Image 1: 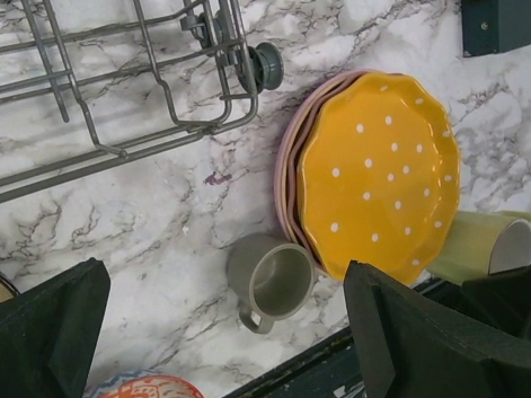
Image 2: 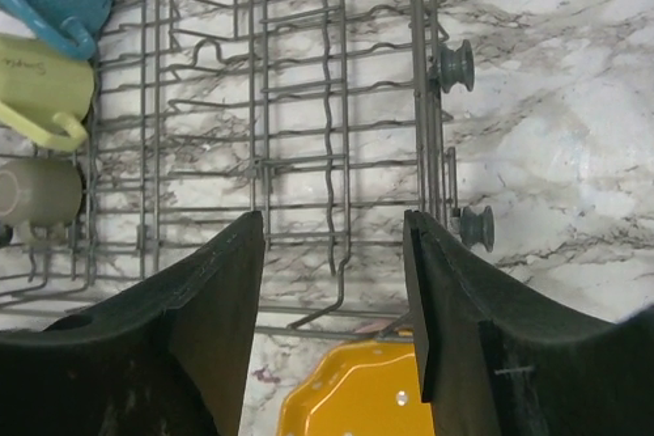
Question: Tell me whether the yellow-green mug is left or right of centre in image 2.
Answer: left

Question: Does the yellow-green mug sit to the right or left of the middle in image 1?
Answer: right

